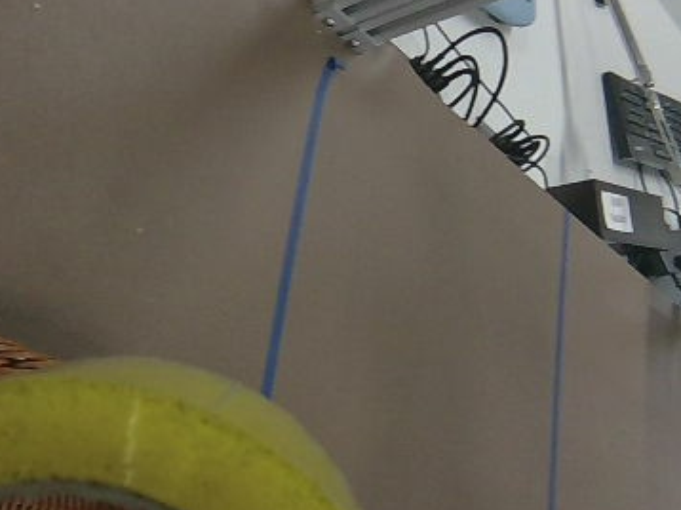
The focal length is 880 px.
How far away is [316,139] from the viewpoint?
68.4cm

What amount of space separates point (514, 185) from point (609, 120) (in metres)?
0.544

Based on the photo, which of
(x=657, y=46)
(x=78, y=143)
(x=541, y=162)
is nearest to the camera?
(x=78, y=143)

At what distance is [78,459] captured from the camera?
5.48 inches

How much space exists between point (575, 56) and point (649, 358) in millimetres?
470

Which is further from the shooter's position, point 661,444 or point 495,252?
point 661,444

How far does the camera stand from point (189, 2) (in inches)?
23.58

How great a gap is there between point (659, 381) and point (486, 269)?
0.394m

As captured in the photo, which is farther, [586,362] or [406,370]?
[586,362]

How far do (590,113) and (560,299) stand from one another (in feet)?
1.573

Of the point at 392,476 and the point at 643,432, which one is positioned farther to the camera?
the point at 643,432

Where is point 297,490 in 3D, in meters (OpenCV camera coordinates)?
(-0.007, 0.037, 0.140)

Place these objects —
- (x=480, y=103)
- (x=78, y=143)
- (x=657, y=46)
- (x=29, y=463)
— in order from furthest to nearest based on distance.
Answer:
(x=657, y=46) > (x=480, y=103) > (x=78, y=143) > (x=29, y=463)

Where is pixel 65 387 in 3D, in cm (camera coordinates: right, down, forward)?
(-4.6, 2.2, 14.6)

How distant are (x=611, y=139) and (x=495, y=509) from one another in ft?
2.479

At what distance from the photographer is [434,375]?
2.500 ft

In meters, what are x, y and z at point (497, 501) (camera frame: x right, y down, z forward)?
(0.139, 0.218, 0.809)

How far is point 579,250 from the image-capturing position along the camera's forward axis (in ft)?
3.306

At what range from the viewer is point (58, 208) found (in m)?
0.501

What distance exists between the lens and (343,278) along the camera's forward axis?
2.252ft

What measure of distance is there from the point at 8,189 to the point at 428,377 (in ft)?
1.326

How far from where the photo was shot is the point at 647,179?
4.808 ft

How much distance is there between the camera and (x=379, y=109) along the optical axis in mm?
753
